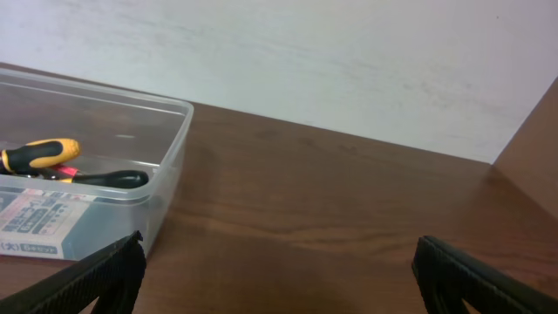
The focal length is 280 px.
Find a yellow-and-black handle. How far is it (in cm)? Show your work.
Pixel: (45, 153)
Opposite edges: (35, 141), (42, 166)
Apparent size = sqrt((42 - 35)**2 + (166 - 141)**2) = 26 px
Real size ~ 2.9 cm
Depth = focal length * real size / apparent size = 280 * 2.9 / 26 = 31.2 cm
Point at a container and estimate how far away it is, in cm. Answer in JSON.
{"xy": [63, 218], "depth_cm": 26.2}
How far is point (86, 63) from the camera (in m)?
0.563
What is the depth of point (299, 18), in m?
0.516
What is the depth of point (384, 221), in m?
0.402
